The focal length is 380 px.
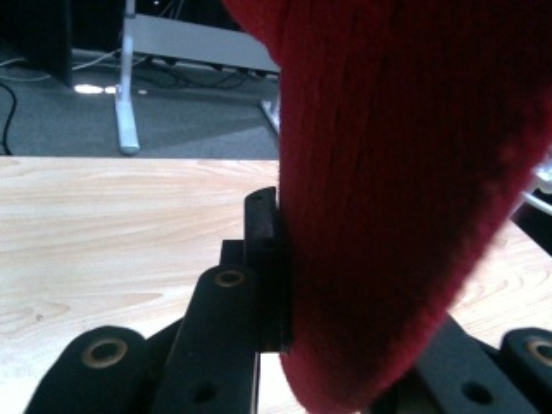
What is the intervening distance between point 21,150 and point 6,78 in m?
0.510

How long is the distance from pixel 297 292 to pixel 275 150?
5.430 feet

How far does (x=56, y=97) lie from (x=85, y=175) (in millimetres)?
1381

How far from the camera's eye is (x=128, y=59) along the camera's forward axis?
148.8 centimetres

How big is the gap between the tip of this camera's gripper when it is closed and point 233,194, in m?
0.340

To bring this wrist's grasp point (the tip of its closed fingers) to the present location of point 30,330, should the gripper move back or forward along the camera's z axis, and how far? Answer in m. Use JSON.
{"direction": "forward", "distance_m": 0.144}

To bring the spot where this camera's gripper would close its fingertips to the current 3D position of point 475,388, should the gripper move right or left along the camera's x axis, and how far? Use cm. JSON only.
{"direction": "right", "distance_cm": 2.6}

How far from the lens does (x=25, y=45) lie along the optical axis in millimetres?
1465

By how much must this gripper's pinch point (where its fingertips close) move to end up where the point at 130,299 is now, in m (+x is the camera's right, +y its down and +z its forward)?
(-0.123, 0.069, 0.188)

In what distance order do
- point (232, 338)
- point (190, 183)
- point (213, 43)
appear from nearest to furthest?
point (232, 338) → point (190, 183) → point (213, 43)

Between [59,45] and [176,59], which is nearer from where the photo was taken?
[59,45]

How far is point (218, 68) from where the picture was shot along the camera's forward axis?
2197 millimetres

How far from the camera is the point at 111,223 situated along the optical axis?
0.353m

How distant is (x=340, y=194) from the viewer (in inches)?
2.45

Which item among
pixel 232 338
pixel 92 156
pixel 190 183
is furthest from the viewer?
pixel 92 156

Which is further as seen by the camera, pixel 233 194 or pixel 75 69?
pixel 75 69

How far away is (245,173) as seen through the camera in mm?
487

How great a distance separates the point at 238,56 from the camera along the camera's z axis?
1695 millimetres

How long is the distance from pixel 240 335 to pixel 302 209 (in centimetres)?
2.9

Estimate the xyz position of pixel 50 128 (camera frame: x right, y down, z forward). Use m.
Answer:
(-0.841, -0.294, 1.340)

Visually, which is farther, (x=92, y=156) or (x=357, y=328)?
(x=92, y=156)

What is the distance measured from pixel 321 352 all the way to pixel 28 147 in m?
1.455

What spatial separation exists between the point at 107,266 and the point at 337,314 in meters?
0.294

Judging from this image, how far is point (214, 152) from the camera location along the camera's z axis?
1.559 metres

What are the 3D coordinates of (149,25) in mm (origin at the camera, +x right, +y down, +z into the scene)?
(-504, -723, 1450)

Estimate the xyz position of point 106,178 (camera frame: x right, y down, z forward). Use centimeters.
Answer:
(-18.5, -3.1, 39.6)

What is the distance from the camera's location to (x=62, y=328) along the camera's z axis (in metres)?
0.267
